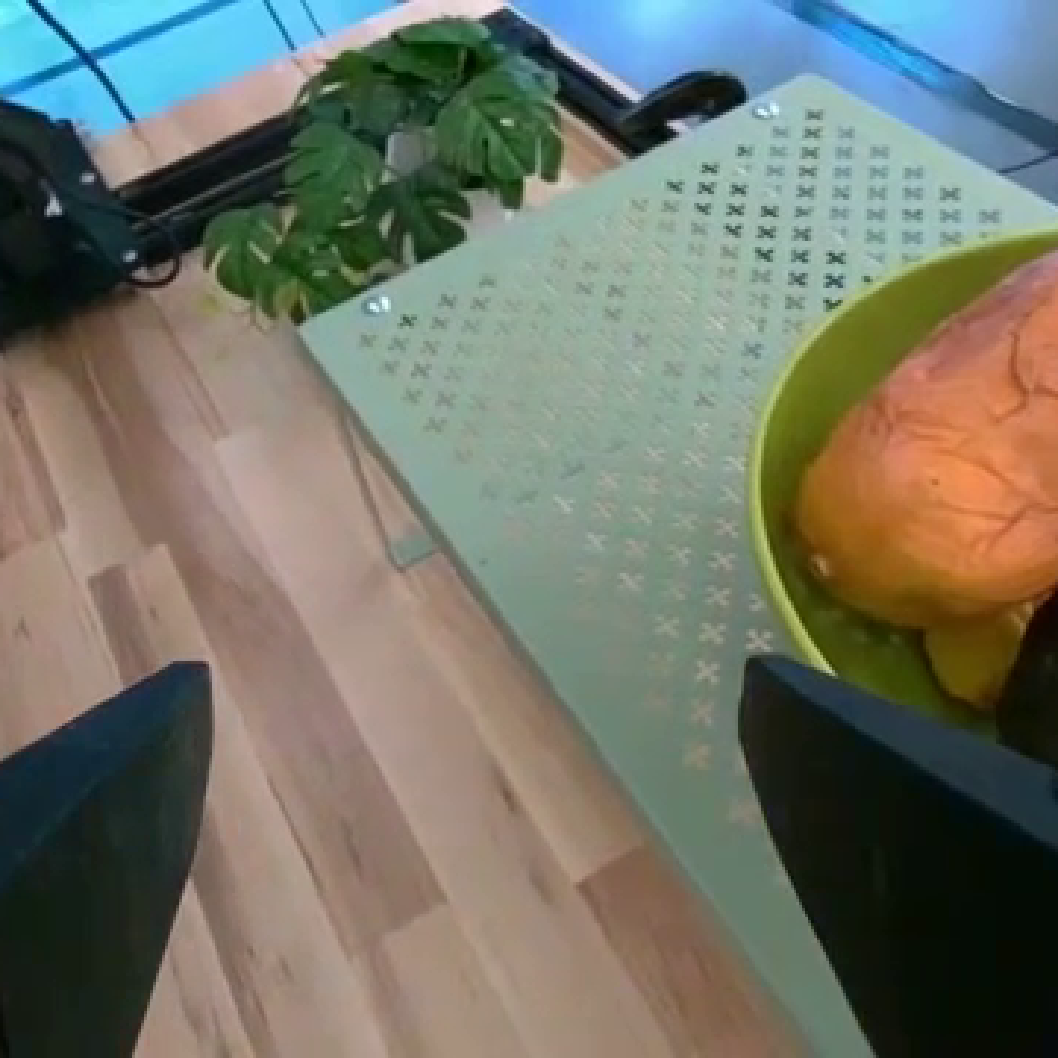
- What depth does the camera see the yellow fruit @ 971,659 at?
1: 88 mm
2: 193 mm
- 2
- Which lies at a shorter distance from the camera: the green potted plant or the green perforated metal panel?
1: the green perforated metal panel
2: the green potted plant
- 1
